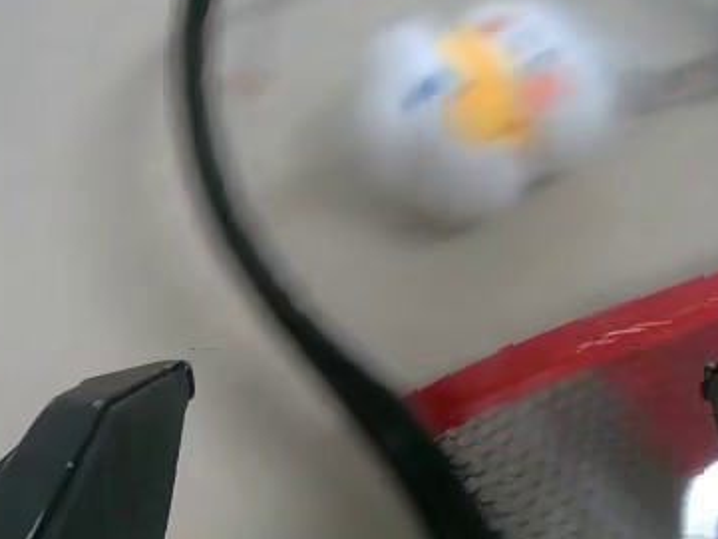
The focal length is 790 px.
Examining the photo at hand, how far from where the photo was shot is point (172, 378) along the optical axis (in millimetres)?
93

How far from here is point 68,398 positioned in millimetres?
80

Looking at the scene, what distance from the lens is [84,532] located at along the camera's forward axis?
0.067 metres

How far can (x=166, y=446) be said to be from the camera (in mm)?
90

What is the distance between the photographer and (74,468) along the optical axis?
68 millimetres
